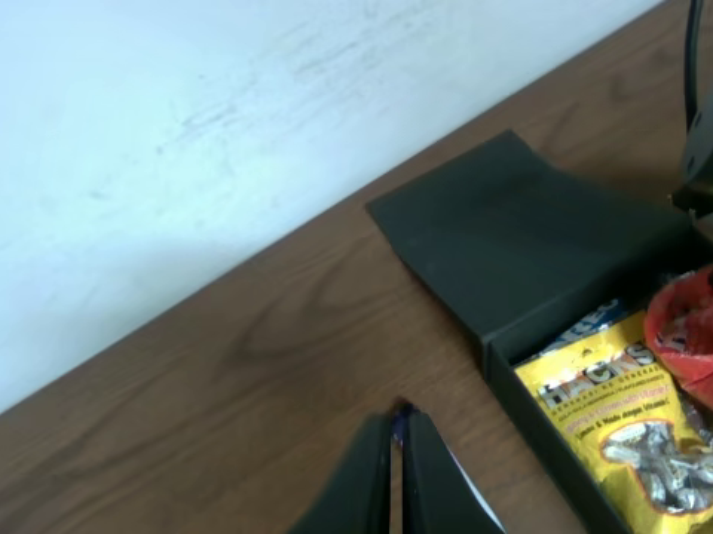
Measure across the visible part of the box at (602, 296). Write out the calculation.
True span ≈ 20.7 cm
Edge pixels: (484, 378), (697, 232)
Apparent span = √((697 - 484)² + (378 - 232)²) = 258 px
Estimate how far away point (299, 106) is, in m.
0.499
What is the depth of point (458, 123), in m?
0.644
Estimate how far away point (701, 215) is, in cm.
28.2
